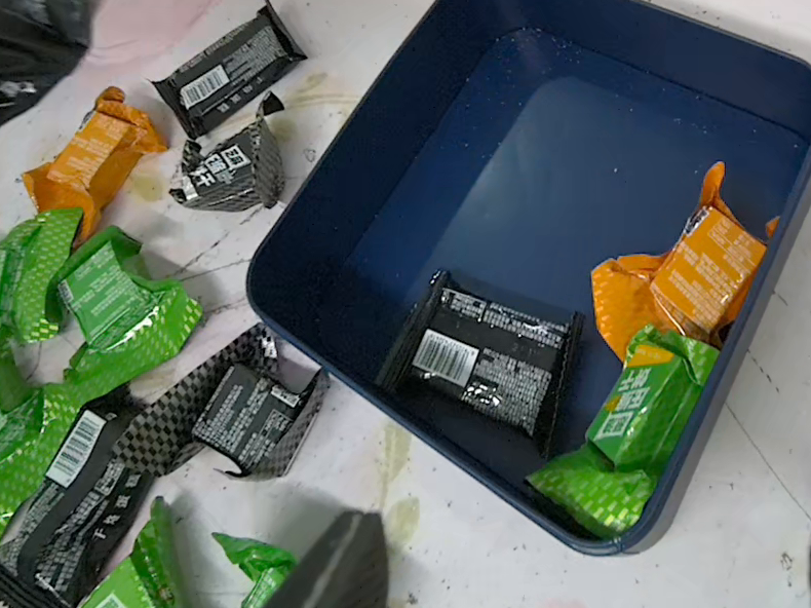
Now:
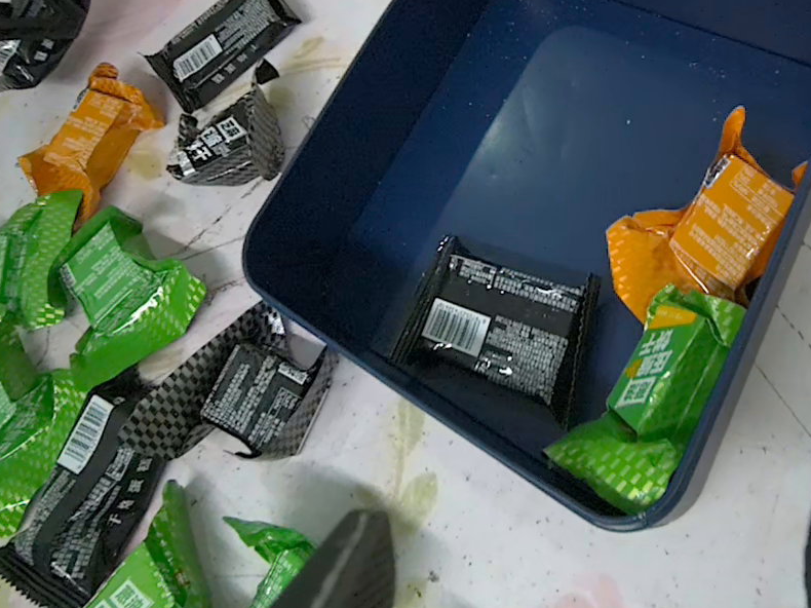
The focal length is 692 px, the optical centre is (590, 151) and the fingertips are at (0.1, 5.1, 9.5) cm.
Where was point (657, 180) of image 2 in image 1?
[640, 226]
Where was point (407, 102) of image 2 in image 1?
[406, 140]
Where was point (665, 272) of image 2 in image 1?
[645, 313]
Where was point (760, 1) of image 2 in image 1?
[740, 65]
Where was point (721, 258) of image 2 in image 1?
[697, 302]
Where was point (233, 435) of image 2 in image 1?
[223, 454]
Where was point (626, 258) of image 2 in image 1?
[609, 298]
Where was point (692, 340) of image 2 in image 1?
[668, 378]
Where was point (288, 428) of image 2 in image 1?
[278, 449]
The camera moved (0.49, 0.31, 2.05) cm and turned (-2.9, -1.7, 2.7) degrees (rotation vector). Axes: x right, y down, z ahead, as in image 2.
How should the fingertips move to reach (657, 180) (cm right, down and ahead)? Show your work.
Same point in image 1: (640, 226)
Lens distortion: small
Without the rotation = (640, 226) rotated by (2.9, 1.7, -2.7) degrees = (663, 188)
Parallax in y = 188 - 180 = 8 px, too small to triangulate
Estimated depth ≈ 29.5 cm
Right of the camera = (x - centre x) · depth / focal length = (657 - 590) · 29.5 / 692 = 2.9 cm
Down from the camera = (y - centre y) · depth / focal length = (180 - 151) · 29.5 / 692 = 1.2 cm
From the fingertips = (right, down, depth) - fingertips = (2.9, 1.2, 29.5) - (0.1, 5.1, 9.5) = (2.8, -3.9, 20.0) cm
Between the fingers? no
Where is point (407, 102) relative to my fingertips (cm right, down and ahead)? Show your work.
Same point in image 1: (406, 140)
Lens distortion: small, but non-square pixels can throw off triangulation
Estimated depth ≈ 32.5 cm
Right of the camera = (x - centre x) · depth / focal length = (407 - 590) · 32.5 / 692 = -8.6 cm
Down from the camera = (y - centre y) · depth / focal length = (102 - 151) · 32.5 / 692 = -2.3 cm
From the fingertips = (right, down, depth) - fingertips = (-8.6, -2.3, 32.5) - (0.1, 5.1, 9.5) = (-8.7, -7.4, 23.0) cm
Between the fingers? no
